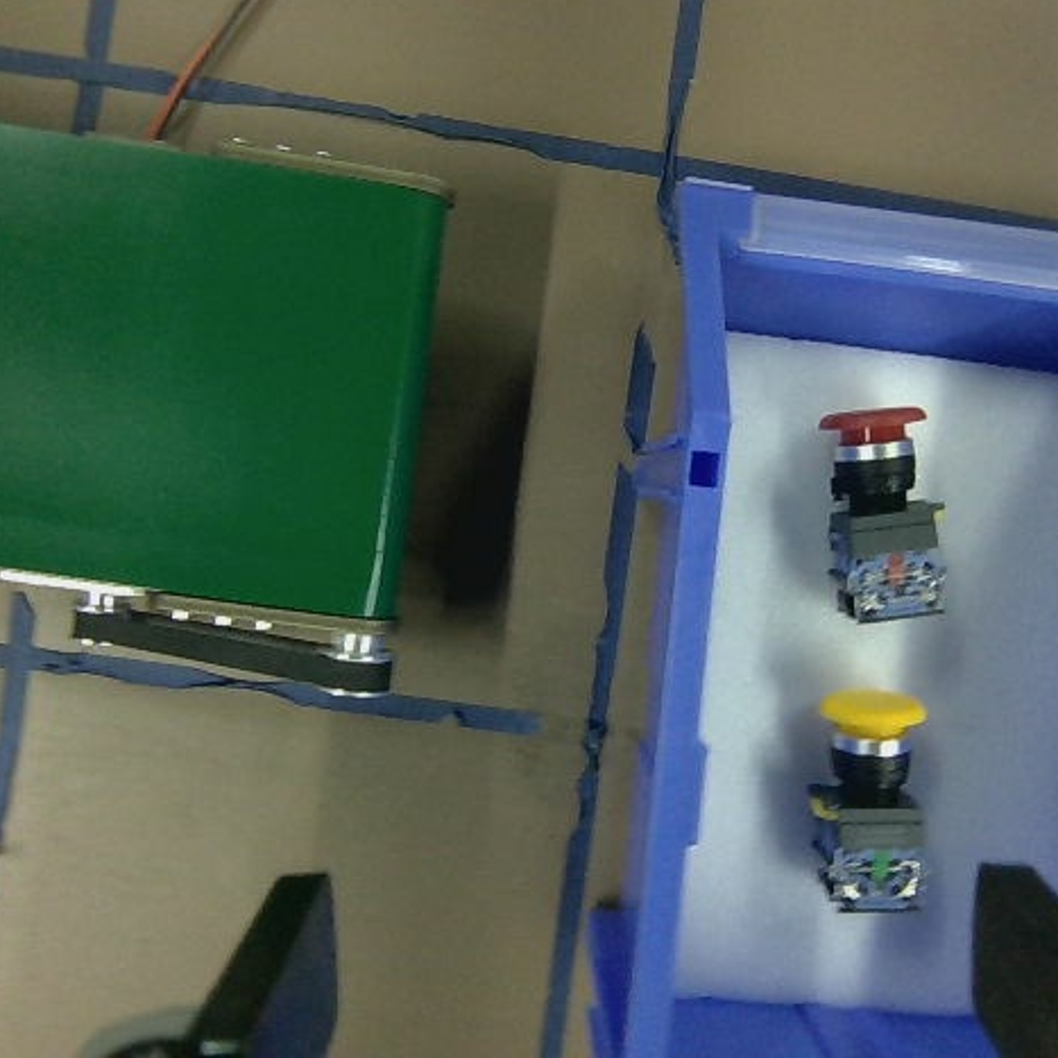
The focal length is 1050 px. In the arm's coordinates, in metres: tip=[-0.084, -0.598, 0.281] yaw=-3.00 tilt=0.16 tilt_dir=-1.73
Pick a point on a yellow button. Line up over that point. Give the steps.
Yellow button: pixel (866, 712)
Going straight down, the gripper lands at: (571, 679)
Gap right in the picture: about 0.107 m
Gap up in the picture: about -0.008 m
Picture right, in the arm's axes = (cos(yaw), sin(yaw)) = (cos(-3.00), sin(-3.00)) = (-0.990, -0.141)
Picture up, in the arm's axes = (-sin(yaw), cos(yaw)) = (0.141, -0.990)
Move = gap right * picture right + gap up * picture up = 0.107 * (-0.990, -0.141) + (-0.008) * (0.141, -0.990) = (-0.107, -0.007) m
Target = tip + move = (-0.084, -0.598) + (-0.107, -0.007) = (-0.191, -0.605) m
Distance to move = sqrt((-0.107)^2 + (-0.007)^2) = 0.107 m
Lined up already (within 0.02 m)? 0.107 >= 0.02, so no
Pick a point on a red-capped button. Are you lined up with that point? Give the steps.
Red-capped button: pixel (866, 424)
Going straight down, the gripper lands at: (571, 679)
Gap right in the picture: about 0.108 m
Gap up in the picture: about 0.098 m
Picture right, in the arm's axes = (cos(yaw), sin(yaw)) = (cos(-3.00), sin(-3.00)) = (-0.990, -0.141)
Picture up, in the arm's axes = (-sin(yaw), cos(yaw)) = (0.141, -0.990)
Move = gap right * picture right + gap up * picture up = 0.108 * (-0.990, -0.141) + 0.098 * (0.141, -0.990) = (-0.093, -0.112) m
Target = tip + move = (-0.084, -0.598) + (-0.093, -0.112) = (-0.177, -0.710) m
Distance to move = sqrt((-0.093)^2 + (-0.112)^2) = 0.146 m
Lined up (within 0.02 m)? 0.146 >= 0.02, so no
